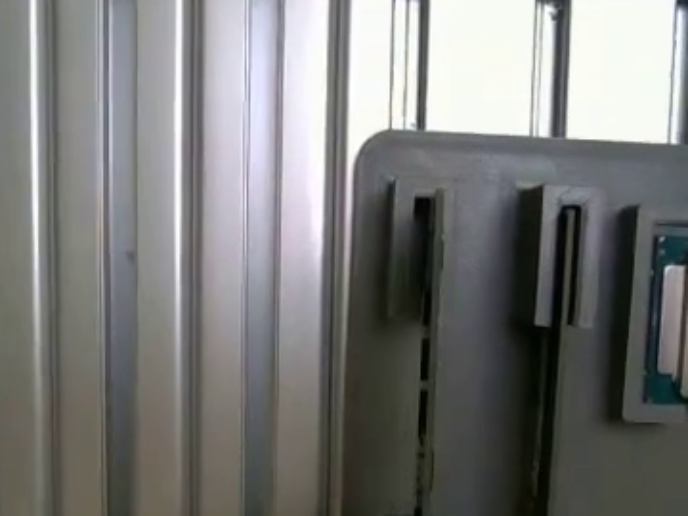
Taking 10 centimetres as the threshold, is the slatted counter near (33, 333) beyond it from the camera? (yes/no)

Yes

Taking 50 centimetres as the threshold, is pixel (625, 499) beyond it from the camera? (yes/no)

No

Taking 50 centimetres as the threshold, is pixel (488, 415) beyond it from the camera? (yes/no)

No

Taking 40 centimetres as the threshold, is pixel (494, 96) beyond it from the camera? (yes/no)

No

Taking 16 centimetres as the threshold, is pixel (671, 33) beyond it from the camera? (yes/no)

Yes

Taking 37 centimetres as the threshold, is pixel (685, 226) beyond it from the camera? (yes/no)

No

